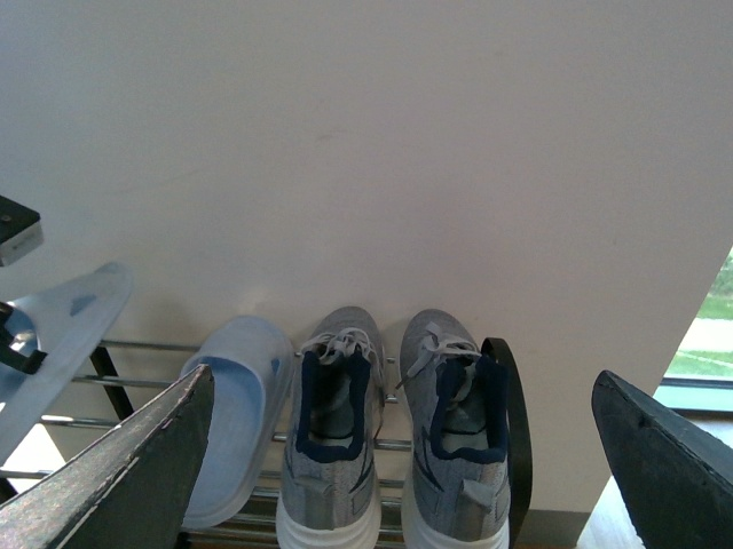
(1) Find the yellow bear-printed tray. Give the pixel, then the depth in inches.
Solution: yellow bear-printed tray not found
